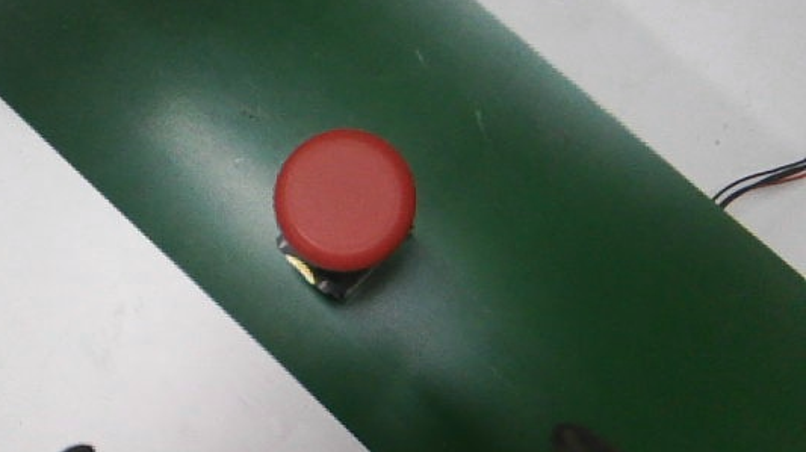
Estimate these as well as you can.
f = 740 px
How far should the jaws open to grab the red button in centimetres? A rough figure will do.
3 cm
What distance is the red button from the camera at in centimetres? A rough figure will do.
19 cm
